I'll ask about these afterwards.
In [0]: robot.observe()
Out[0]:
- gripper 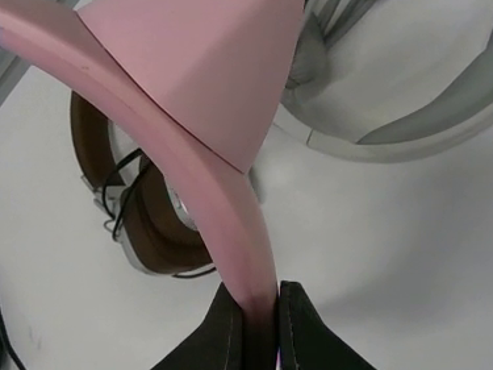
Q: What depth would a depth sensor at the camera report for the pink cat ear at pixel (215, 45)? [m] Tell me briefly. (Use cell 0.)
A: Close to 0.105m.
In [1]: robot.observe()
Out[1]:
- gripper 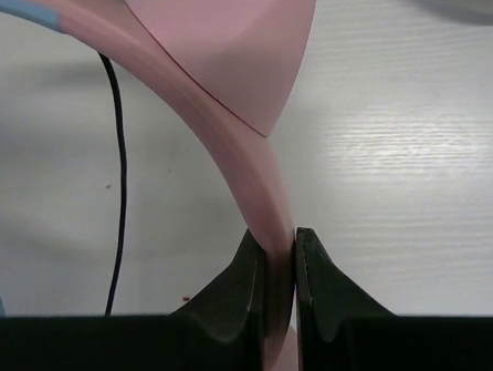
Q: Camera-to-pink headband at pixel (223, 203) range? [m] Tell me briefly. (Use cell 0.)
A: Somewhere near 0.108m.
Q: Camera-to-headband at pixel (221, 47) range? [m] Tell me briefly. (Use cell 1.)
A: The depth is 0.102m.
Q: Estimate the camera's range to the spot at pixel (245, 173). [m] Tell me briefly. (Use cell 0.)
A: I'd estimate 0.119m.
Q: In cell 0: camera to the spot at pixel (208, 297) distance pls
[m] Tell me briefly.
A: Depth: 0.414m.
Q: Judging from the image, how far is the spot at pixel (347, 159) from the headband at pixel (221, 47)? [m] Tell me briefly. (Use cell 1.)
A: 0.169m or so.
